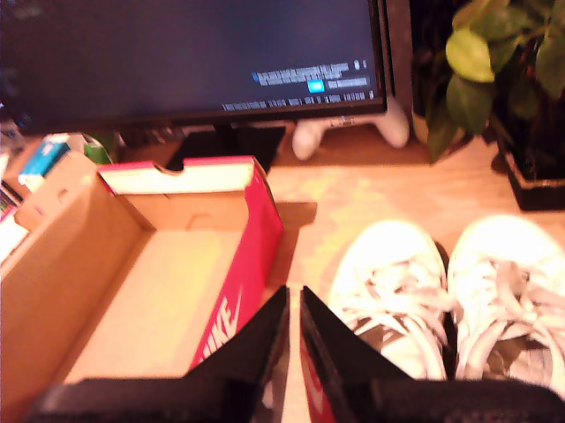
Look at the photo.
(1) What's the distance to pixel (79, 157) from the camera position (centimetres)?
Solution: Estimated at 50.4cm.
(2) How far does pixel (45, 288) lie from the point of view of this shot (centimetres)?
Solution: 41.2cm from the camera.
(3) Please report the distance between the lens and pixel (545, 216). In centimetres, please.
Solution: 39.4cm from the camera.
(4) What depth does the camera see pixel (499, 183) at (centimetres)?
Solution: Close to 44.1cm.
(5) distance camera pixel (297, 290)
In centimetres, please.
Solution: 41.2cm.
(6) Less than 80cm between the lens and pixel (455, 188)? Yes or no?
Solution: yes
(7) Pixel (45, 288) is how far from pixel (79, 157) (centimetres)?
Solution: Somewhere around 17.4cm.
